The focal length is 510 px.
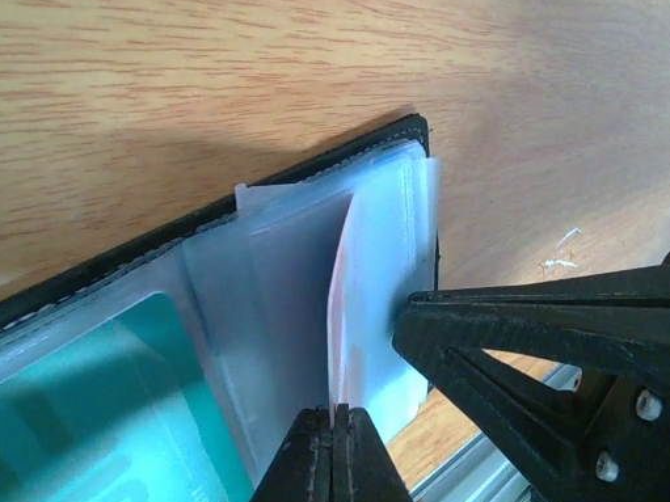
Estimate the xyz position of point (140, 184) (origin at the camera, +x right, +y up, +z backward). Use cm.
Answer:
(-3.7, 1.3, -9.7)

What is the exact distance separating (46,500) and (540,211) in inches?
8.44

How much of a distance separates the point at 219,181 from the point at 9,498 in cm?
6.9

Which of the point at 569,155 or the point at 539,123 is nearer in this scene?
the point at 539,123

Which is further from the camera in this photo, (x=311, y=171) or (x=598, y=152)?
(x=598, y=152)

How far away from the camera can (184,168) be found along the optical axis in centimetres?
10.3

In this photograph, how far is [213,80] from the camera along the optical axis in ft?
0.337

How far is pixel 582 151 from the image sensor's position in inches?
9.96

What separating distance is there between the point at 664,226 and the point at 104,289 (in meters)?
0.452

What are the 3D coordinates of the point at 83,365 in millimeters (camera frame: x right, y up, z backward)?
(-44, -20, -89)

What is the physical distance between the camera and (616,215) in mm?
320

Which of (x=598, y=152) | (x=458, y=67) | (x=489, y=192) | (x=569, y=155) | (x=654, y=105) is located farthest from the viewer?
(x=654, y=105)

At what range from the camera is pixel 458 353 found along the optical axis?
0.146m

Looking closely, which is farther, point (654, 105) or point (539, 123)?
point (654, 105)

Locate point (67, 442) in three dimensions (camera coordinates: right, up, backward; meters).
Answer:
(-0.047, -0.034, -0.089)

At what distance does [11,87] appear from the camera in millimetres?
79

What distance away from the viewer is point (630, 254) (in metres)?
0.364

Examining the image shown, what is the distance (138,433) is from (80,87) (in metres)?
0.065

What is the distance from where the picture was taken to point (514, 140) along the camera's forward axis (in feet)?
0.656

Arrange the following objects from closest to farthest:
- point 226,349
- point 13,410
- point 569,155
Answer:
point 13,410 < point 226,349 < point 569,155

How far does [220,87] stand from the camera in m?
0.105

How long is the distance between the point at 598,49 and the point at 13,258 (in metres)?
0.251

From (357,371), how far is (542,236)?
142 millimetres
